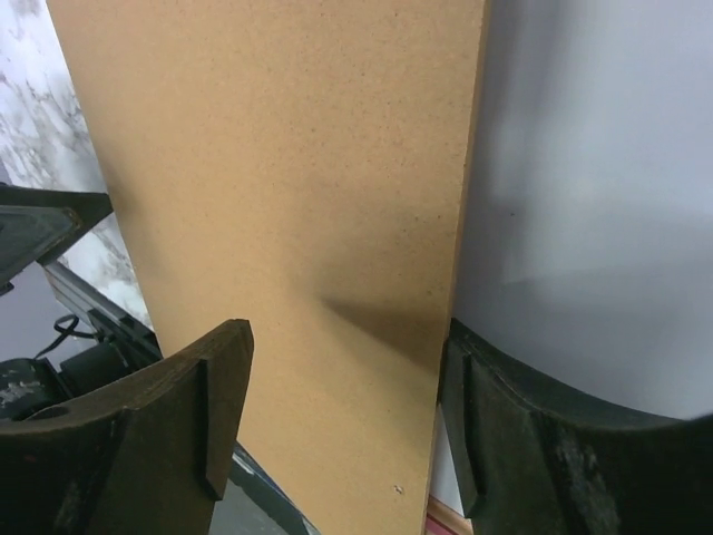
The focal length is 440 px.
1. Straight-line distance, gripper fingertips to the brown backing board at [281, 142] (inches)?
Roughly 2.6 inches.
